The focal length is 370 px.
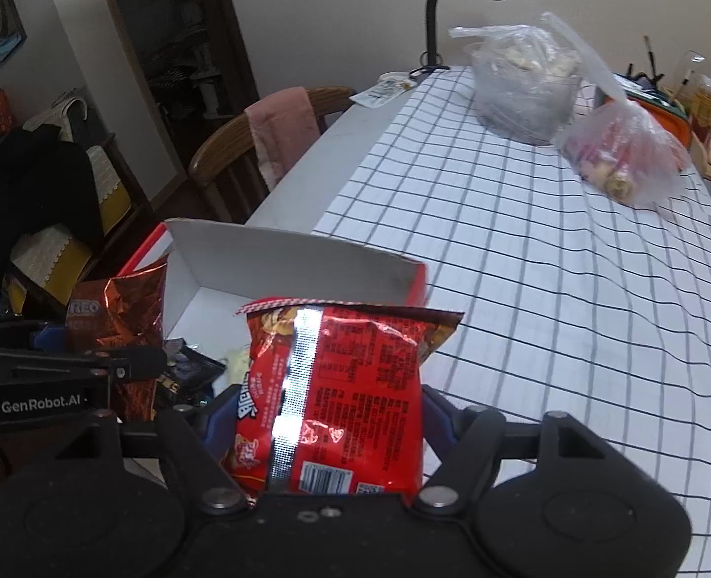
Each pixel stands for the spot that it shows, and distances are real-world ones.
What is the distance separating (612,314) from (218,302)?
45.0 cm

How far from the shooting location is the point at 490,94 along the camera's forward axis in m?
0.561

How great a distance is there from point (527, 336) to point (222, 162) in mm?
646

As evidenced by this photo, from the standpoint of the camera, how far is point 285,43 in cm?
95.0

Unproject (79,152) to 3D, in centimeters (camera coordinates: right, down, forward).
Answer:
(-125.9, -65.4, 126.2)

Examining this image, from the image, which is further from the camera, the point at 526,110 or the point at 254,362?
the point at 526,110

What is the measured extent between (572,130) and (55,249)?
1.861 meters

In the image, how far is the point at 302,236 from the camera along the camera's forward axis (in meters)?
0.301

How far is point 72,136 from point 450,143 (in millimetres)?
1736

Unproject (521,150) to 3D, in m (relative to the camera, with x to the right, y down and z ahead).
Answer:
(0.288, -0.239, 0.556)

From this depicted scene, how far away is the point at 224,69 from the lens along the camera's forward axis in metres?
2.275

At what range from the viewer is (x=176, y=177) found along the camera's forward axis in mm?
2022

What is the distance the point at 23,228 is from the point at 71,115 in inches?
24.79

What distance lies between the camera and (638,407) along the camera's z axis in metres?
0.268

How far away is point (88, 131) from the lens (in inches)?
53.10

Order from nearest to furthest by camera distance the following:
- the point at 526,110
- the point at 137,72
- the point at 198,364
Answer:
the point at 198,364, the point at 526,110, the point at 137,72

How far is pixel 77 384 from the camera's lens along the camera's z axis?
101 mm

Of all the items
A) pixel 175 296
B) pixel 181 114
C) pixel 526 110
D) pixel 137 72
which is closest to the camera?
pixel 175 296

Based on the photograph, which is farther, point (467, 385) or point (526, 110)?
point (526, 110)

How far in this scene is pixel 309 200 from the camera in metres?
0.514

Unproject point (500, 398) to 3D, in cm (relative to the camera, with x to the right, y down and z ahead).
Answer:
(13.1, 9.6, 30.2)

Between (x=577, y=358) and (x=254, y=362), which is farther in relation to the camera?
(x=577, y=358)

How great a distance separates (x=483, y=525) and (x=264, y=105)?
32.97 inches
